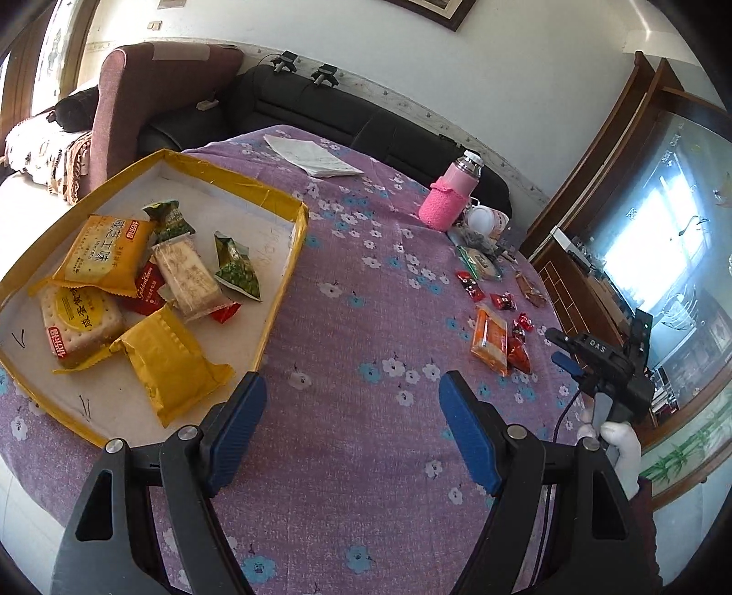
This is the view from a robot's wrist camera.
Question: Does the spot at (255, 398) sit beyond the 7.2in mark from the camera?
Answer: No.

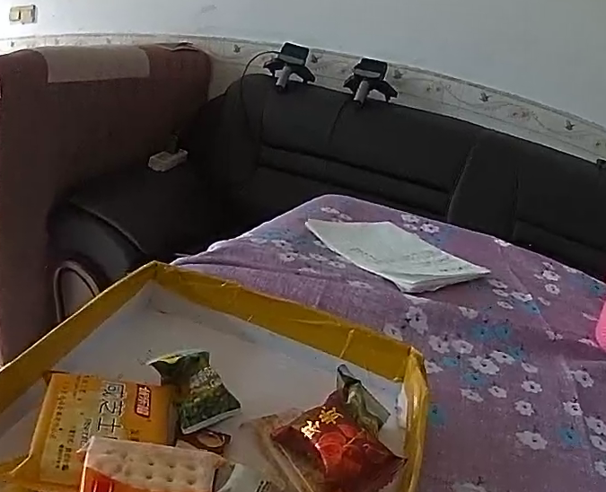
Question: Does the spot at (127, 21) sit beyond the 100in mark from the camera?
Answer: No.

